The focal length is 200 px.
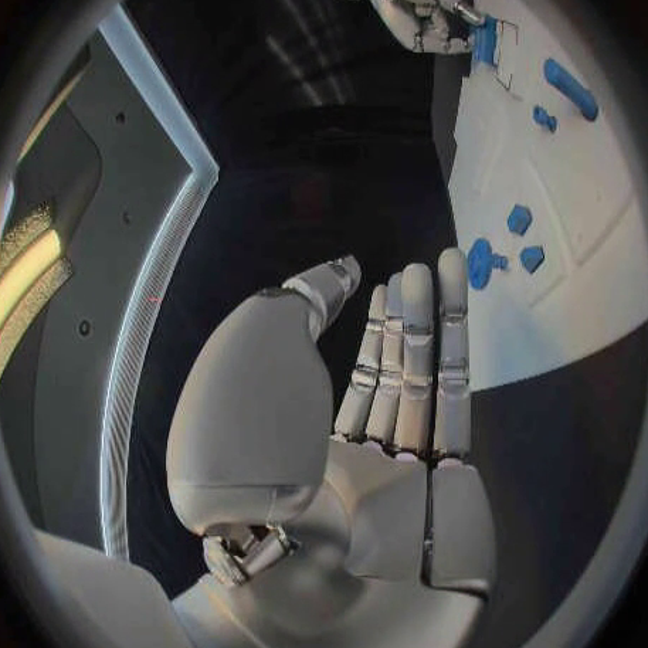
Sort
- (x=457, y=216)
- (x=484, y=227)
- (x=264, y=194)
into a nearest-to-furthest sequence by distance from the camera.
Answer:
(x=484, y=227) < (x=457, y=216) < (x=264, y=194)

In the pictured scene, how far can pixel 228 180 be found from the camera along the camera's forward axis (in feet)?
4.42

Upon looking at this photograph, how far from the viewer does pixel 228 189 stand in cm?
128.8

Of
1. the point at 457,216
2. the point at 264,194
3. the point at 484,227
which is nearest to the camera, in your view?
the point at 484,227

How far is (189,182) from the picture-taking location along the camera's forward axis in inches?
49.09

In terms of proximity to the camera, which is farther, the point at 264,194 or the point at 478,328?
the point at 264,194

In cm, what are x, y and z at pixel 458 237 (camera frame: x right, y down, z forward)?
(30.0, -15.6, 34.3)

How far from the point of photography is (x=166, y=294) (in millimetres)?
1235

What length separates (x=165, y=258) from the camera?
3.911 ft

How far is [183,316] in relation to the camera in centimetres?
106.0

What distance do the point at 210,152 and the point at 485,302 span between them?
6.931ft

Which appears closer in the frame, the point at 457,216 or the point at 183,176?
the point at 457,216

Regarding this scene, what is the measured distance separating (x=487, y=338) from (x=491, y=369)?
0.128 feet

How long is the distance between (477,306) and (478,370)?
8.4 centimetres

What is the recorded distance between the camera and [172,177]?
1.11m

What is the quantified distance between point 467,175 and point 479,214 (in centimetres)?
9.3

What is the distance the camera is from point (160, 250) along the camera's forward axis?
3.794 feet

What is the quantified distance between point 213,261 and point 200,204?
74.0cm

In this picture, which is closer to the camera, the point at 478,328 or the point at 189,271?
the point at 478,328

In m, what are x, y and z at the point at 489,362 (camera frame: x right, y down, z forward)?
(0.227, 0.041, 0.198)

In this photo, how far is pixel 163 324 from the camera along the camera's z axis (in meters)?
1.15

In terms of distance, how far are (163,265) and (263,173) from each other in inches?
38.98

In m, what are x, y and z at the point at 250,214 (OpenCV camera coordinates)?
(-0.451, -0.538, 1.040)
